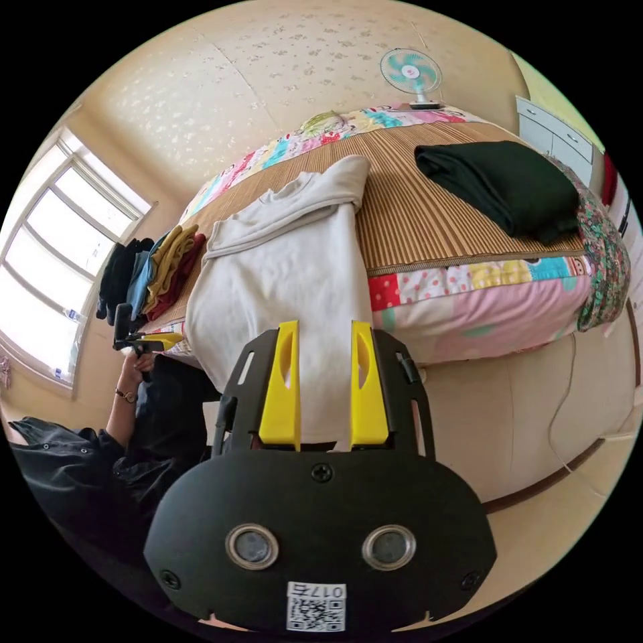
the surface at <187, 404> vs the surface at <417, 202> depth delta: 177mm.
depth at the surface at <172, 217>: 1399mm.
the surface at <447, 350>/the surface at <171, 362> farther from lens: The surface at <171, 362>.
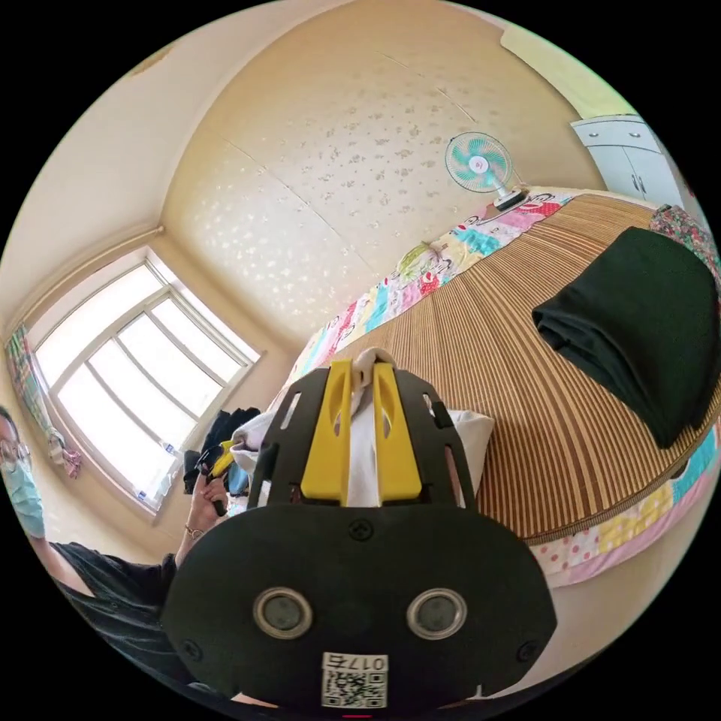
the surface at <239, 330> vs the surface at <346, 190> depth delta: 810mm.
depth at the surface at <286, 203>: 1354mm.
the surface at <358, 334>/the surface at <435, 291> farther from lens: The surface at <358, 334>.
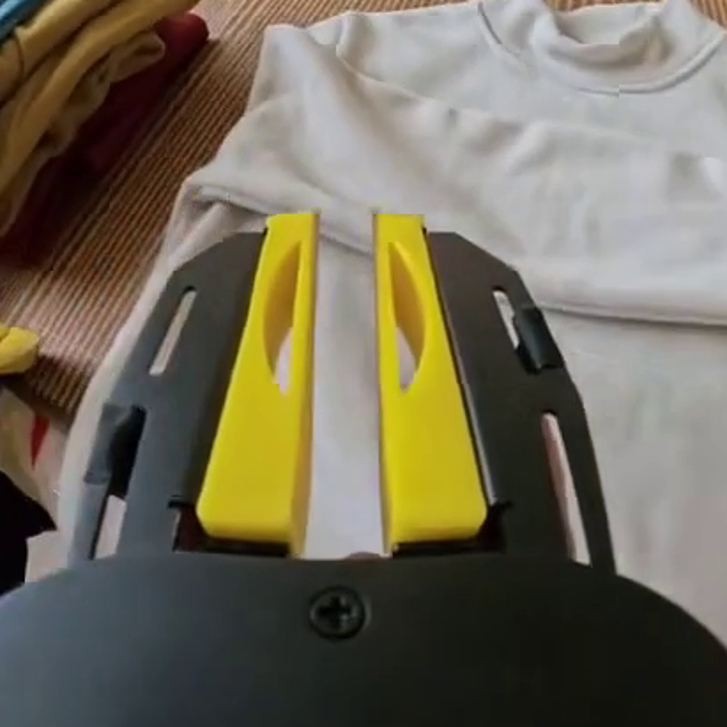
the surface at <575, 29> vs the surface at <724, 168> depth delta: 58mm.
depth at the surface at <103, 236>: 364mm.
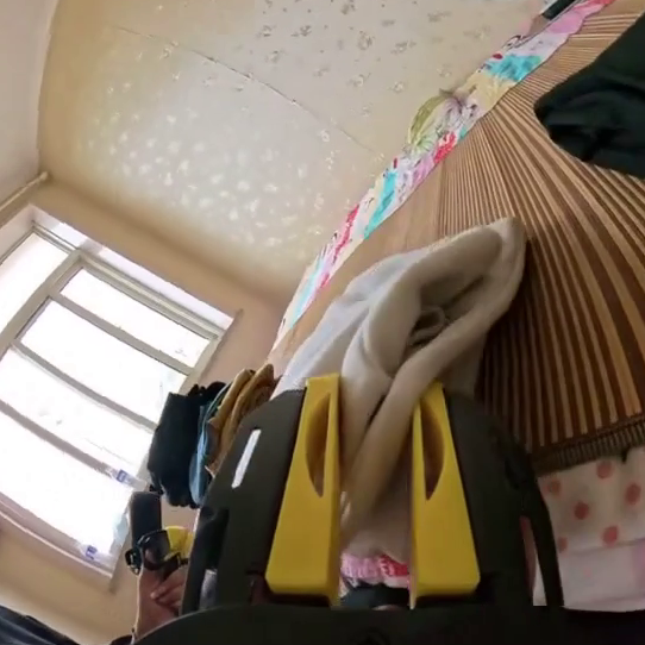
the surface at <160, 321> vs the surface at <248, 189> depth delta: 372mm.
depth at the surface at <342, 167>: 1744mm.
